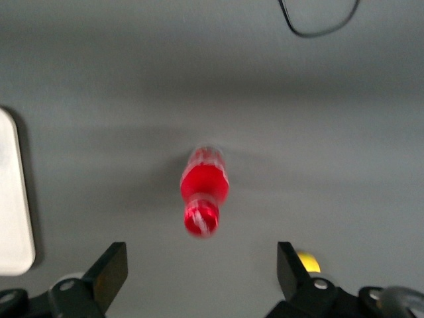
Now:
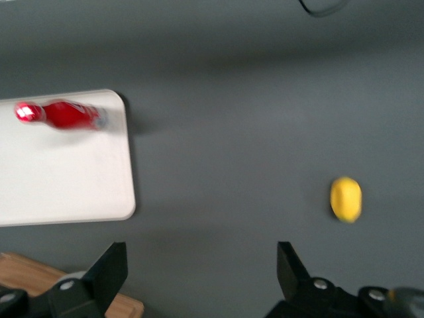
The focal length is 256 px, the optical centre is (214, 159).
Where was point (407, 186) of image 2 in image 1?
[380, 272]
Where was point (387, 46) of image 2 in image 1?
[393, 98]
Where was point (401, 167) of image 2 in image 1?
[378, 250]
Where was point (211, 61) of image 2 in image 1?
[150, 86]
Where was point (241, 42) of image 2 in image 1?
[195, 64]
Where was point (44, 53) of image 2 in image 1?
out of view
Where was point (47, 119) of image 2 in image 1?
out of view
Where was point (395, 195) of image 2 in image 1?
[364, 280]
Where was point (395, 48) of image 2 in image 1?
[402, 102]
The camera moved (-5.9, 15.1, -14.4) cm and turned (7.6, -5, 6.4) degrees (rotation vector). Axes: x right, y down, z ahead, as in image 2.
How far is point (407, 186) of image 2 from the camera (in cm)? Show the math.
In image 1: (380, 272)
Lens distortion: small
With the camera's turn undone = (380, 272) rotated by (-7.6, 5, -6.4) degrees = (443, 301)
Parallax in y = 301 − 186 = 115 px
Pixels from centre = 301 − 159 = 142 px
Depth = (focal length × move down − pixels from centre × move ahead) ÷ parallax = (256 × 15.1 − 142 × (-14.4)) ÷ 115 = (3865.6 − (-2044.8)) ÷ 115 = 5910.4 ÷ 115 = 51.4 cm
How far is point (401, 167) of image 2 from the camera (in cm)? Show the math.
In image 1: (378, 250)
Lens distortion: small
With the camera's turn undone = (378, 250) rotated by (-7.6, 5, -6.4) degrees = (435, 275)
Parallax in y = 275 − 167 = 108 px
Pixels from centre = 275 − 159 = 116 px
Depth = (focal length × move down − pixels from centre × move ahead) ÷ parallax = (256 × 15.1 − 116 × (-14.4)) ÷ 108 = (3865.6 − (-1670.4)) ÷ 108 = 5536 ÷ 108 = 51.3 cm
